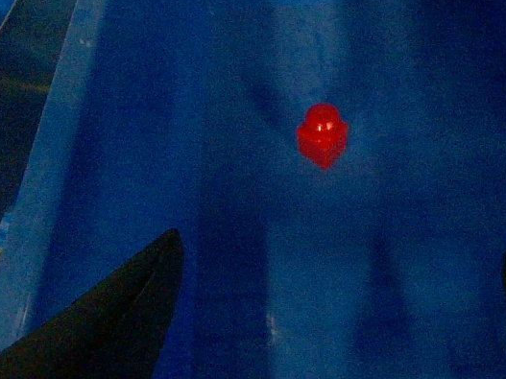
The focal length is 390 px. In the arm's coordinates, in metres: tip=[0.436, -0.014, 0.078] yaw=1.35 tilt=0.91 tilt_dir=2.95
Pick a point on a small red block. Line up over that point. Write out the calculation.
Small red block: pixel (322, 135)
Going straight down, the gripper lands at: (331, 285)
Offset right in the image ≈ -0.007 m
Offset up in the image ≈ 0.110 m
Image right, in the arm's axes = (cos(yaw), sin(yaw)) = (cos(1.35), sin(1.35)) = (0.219, 0.976)
Image up, in the arm's axes = (-sin(yaw), cos(yaw)) = (-0.976, 0.219)
Move = offset right × image right + offset up × image up = -0.007 × (0.219, 0.976) + 0.110 × (-0.976, 0.219) = (-0.109, 0.017) m
Goal = tip + move = (0.436, -0.014) + (-0.109, 0.017) = (0.327, 0.003) m
Length of the move = √((-0.109)² + 0.017²) = 0.110 m
Lined up before the move (within 0.02 m)? 0.110 ≥ 0.02, so no
